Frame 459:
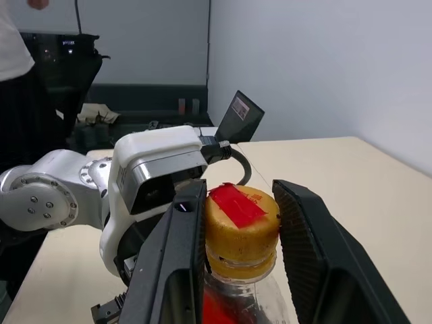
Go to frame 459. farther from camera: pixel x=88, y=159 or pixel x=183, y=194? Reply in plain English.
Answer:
In terms of distance to the camera, between pixel x=88, y=159 and pixel x=183, y=194 the larger belongs to pixel x=88, y=159.
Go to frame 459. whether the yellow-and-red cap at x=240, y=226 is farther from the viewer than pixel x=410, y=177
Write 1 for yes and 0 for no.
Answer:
0
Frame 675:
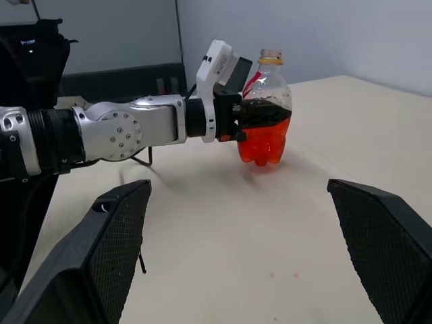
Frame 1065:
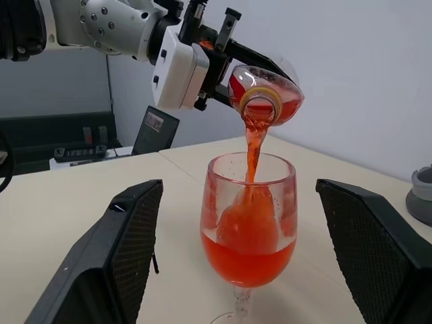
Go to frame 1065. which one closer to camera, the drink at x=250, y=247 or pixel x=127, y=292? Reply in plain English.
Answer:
Comparing the drink at x=250, y=247 and pixel x=127, y=292, the smaller distance from the camera belongs to pixel x=127, y=292.
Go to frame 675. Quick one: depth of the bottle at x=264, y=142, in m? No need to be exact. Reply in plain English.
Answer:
From where the picture was taken, the bottle at x=264, y=142 is about 0.36 m away.
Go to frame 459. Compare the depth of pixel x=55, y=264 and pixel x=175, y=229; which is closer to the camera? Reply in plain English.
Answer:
Looking at pixel x=55, y=264 and pixel x=175, y=229, the camera sits closer to pixel x=175, y=229.
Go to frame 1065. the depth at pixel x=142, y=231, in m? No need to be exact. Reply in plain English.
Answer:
Pixel x=142, y=231 is at a depth of 0.08 m.
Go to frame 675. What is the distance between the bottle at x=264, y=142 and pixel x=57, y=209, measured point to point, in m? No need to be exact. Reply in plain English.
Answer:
The Euclidean distance from the bottle at x=264, y=142 to pixel x=57, y=209 measures 0.29 m.
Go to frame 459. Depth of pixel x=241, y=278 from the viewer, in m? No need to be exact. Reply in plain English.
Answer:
The picture puts pixel x=241, y=278 at a depth of 0.09 m.
